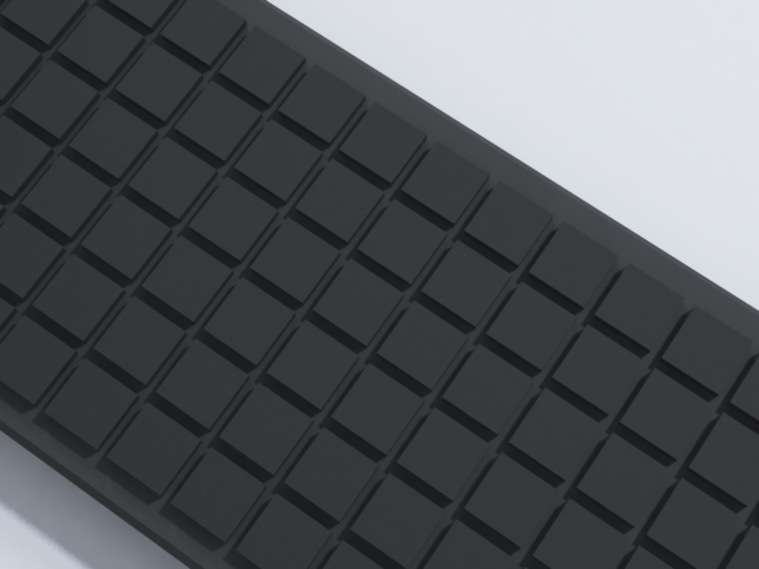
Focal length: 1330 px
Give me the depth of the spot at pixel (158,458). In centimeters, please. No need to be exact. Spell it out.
thirty-one centimetres
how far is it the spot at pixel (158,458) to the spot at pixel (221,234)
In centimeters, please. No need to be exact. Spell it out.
six centimetres
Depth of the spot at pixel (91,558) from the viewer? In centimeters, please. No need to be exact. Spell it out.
thirty-two centimetres
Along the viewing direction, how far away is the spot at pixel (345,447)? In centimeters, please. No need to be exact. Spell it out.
thirty-one centimetres
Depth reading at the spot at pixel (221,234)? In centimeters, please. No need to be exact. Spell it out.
thirty-three centimetres
